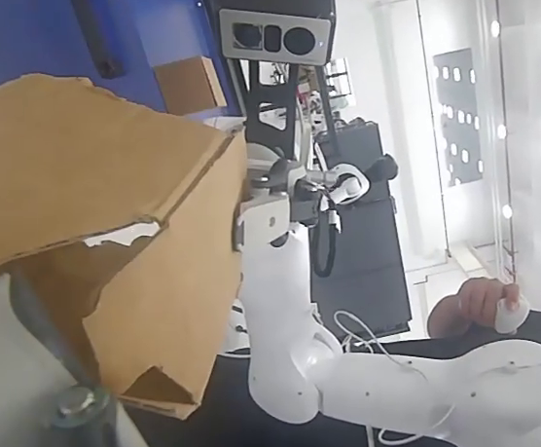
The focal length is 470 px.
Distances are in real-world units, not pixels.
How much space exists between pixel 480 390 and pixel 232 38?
0.392 metres

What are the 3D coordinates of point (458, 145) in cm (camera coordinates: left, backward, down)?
(-286.7, -692.9, -121.1)

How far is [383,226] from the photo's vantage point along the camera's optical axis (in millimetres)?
3954

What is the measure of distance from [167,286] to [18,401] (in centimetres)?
7.1

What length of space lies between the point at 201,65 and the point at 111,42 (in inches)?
5.60

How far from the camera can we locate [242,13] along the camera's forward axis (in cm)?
26.6

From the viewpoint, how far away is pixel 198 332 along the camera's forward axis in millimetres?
176

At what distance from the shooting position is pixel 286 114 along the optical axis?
0.342 m

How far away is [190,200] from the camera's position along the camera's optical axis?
15.5 centimetres

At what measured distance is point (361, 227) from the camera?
3920 millimetres

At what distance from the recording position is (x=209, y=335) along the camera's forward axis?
0.186 meters

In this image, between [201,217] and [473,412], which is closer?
[201,217]

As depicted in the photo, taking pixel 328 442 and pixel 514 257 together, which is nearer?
pixel 328 442

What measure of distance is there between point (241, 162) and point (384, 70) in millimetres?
7170

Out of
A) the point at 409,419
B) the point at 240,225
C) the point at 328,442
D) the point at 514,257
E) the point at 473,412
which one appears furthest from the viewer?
the point at 514,257

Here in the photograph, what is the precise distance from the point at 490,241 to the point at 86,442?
25.773ft

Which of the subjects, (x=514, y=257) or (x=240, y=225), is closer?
(x=240, y=225)

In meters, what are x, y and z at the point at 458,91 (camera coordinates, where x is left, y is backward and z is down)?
(-2.812, -6.854, -2.004)

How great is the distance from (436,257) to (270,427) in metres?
6.848

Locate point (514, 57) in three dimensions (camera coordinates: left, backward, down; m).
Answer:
(-3.494, -6.473, -2.416)

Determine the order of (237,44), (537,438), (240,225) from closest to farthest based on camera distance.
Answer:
(240,225), (237,44), (537,438)

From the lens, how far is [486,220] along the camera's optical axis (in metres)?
7.063

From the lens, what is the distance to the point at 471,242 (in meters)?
7.092
